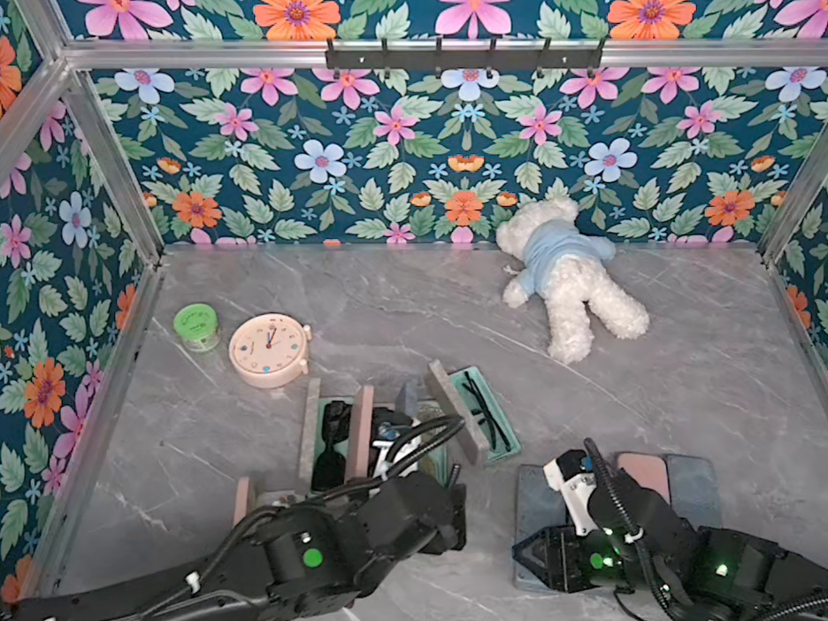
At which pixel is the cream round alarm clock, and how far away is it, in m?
(268, 349), 1.047 m
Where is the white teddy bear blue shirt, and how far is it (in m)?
(555, 256), 1.082 m
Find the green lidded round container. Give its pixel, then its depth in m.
(196, 325), 1.051 m
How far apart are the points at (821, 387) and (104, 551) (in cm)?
114.2
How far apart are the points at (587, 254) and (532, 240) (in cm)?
9.7
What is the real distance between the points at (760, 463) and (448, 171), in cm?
67.8
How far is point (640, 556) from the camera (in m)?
0.605
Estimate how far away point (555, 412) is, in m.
1.012
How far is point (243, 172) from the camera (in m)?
1.131
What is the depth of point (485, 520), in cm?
89.6
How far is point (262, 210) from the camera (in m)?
1.201
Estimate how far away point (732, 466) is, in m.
0.945
